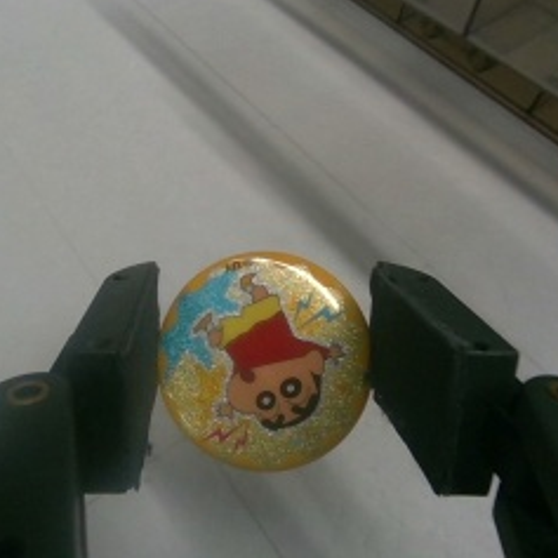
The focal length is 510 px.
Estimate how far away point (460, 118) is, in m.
0.203
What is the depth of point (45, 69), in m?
0.224
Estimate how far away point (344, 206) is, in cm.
18.2
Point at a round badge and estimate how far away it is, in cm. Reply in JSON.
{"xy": [264, 349], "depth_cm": 8.5}
